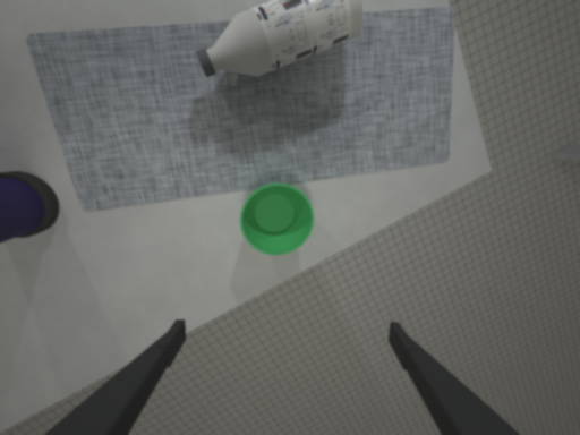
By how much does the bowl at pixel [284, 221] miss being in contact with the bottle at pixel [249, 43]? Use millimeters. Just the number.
140

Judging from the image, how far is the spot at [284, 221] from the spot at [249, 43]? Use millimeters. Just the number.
244

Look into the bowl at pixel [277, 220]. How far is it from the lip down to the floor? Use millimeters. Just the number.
45

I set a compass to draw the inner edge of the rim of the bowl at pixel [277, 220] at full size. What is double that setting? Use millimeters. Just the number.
99

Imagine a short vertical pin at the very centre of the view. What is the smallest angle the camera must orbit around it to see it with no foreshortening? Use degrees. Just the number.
73

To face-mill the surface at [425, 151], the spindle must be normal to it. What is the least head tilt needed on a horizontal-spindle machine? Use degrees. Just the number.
90

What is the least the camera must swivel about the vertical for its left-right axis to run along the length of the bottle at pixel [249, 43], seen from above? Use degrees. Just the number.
22

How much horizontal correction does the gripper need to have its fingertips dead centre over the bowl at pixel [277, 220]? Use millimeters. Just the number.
23

